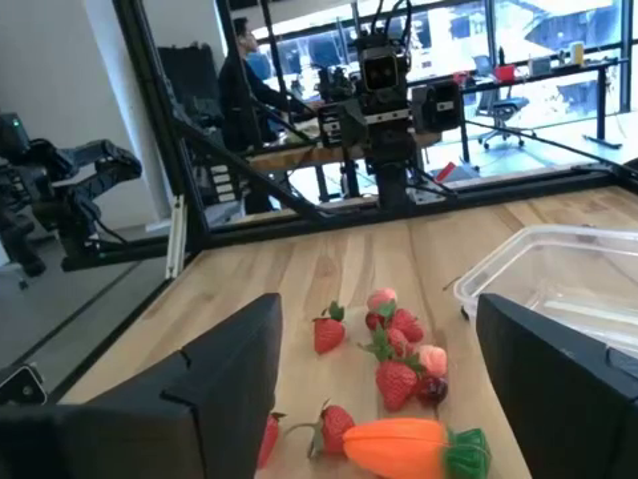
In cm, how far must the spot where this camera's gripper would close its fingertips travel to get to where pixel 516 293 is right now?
38.2

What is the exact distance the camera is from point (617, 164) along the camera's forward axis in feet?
2.213

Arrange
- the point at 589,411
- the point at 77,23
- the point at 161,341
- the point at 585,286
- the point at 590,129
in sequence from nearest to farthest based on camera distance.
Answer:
the point at 589,411
the point at 585,286
the point at 161,341
the point at 77,23
the point at 590,129

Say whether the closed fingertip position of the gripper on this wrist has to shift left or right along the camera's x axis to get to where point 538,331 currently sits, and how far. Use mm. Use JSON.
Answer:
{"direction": "right", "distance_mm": 23}

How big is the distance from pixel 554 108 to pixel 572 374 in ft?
14.823

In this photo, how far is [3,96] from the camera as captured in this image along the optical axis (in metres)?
3.284

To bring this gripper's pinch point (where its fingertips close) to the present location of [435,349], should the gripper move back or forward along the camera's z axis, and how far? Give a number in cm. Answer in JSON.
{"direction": "forward", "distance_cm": 24.6}

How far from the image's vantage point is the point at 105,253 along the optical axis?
2.486ft

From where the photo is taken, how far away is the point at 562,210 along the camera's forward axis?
62.0 cm

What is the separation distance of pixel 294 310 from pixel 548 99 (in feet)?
13.701

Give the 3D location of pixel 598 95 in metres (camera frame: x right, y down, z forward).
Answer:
(2.559, -1.320, 3.739)

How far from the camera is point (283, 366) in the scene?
415 millimetres

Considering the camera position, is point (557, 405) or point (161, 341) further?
point (161, 341)

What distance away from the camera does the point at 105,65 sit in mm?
3232

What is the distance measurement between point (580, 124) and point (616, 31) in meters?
0.808

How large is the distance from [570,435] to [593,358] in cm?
1.3

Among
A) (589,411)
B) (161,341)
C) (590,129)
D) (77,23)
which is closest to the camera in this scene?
(589,411)

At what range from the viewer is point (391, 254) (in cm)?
60.3

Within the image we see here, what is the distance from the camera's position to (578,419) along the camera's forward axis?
0.066m

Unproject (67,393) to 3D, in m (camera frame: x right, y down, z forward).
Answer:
(-0.256, 0.157, 0.458)

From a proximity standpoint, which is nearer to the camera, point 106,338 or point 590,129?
point 106,338

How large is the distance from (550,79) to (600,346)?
14.653 ft

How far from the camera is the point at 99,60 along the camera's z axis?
126.68 inches

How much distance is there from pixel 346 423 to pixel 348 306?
20.0 centimetres

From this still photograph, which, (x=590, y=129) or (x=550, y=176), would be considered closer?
(x=550, y=176)

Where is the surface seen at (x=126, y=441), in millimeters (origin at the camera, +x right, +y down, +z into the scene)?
(-19, 20, 44)

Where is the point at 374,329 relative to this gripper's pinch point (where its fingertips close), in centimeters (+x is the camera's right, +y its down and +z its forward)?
(3.7, 7.1, 32.0)
